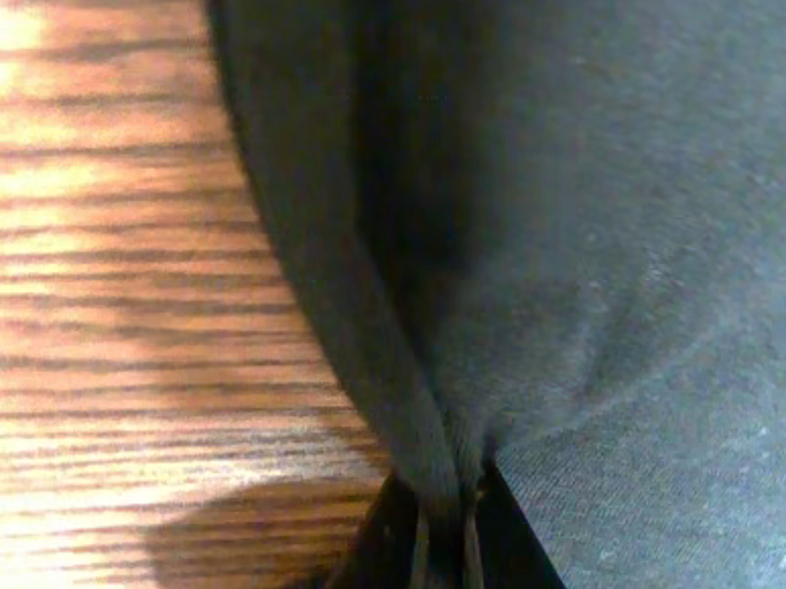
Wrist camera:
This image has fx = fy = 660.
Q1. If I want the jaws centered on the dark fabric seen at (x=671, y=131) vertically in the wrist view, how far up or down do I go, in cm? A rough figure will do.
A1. Up 5 centimeters.

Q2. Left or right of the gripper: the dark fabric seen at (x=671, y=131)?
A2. Right.

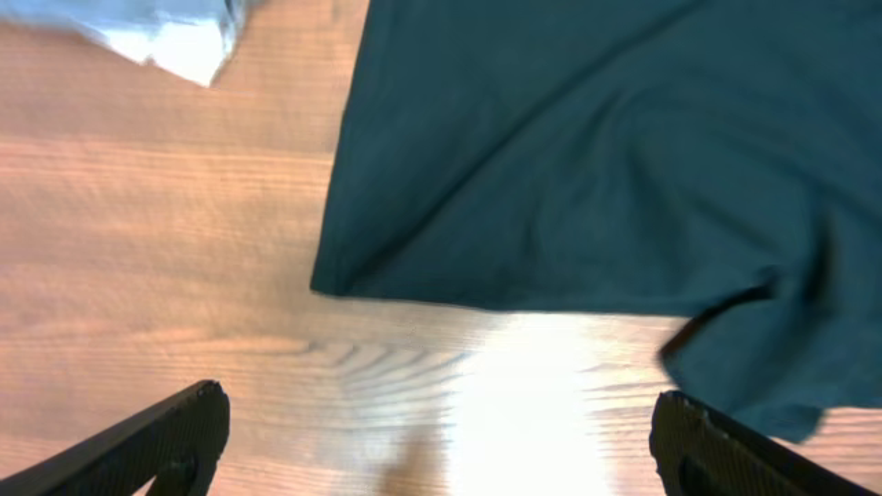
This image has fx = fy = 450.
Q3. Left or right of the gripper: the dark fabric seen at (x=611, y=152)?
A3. Right.

